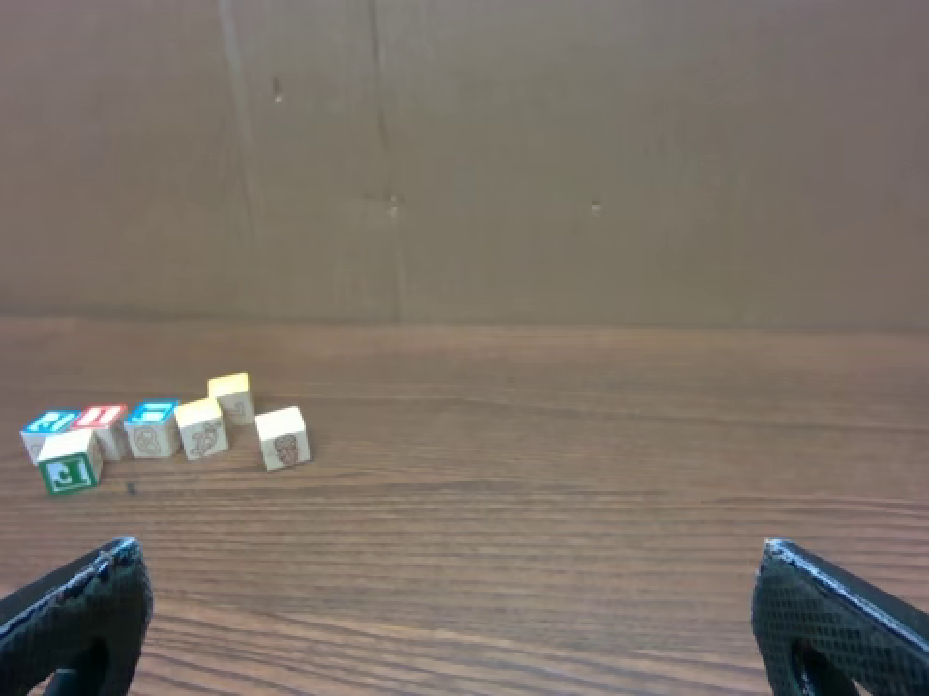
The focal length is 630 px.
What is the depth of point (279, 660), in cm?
29.7
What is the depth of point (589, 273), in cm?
60.3
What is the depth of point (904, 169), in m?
0.518
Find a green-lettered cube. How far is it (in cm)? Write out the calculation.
Position in the image: (72, 463)
Edge pixels: (62, 433), (76, 489)
Size in the image = √((76 − 62)² + (489 − 433)²) = 58 px
Physical size ≈ 4.0 cm
Distance from the camera = focal length × physical size ÷ size in the image = 630 × 4.0 ÷ 58 = 43.4 cm
